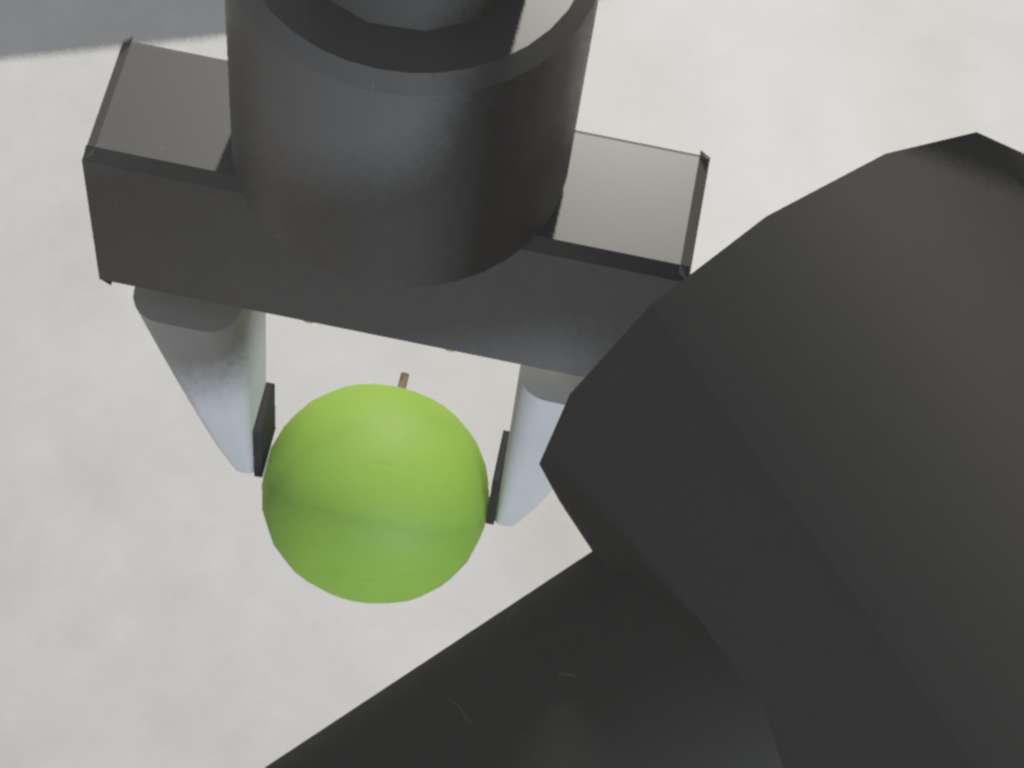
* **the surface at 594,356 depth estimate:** 513 mm
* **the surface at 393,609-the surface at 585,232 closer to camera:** the surface at 585,232
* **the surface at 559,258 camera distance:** 481 mm
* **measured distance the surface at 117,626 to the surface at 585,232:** 540 mm
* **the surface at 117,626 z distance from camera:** 969 mm
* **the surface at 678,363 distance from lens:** 361 mm
